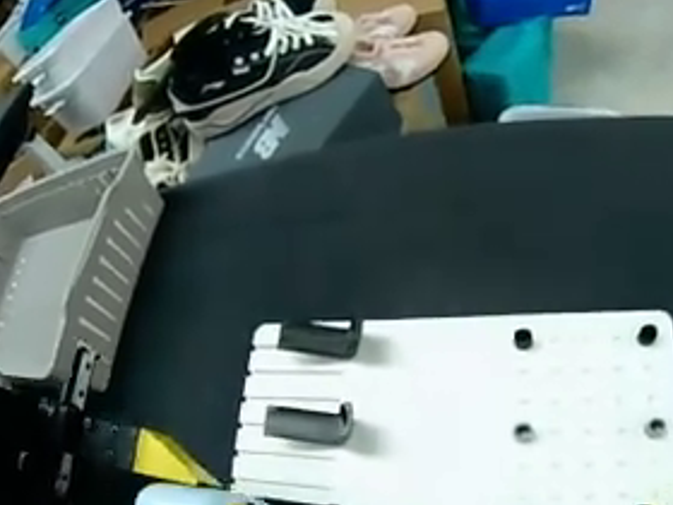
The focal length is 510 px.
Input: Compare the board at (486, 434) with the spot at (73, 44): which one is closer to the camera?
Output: The board at (486, 434) is closest.
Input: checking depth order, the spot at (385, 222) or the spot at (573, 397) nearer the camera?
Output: The spot at (573, 397), by the look of it.
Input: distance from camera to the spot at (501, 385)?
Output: Somewhere near 11.5 in.
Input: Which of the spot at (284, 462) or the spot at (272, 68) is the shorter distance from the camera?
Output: The spot at (284, 462) is the nearer one.
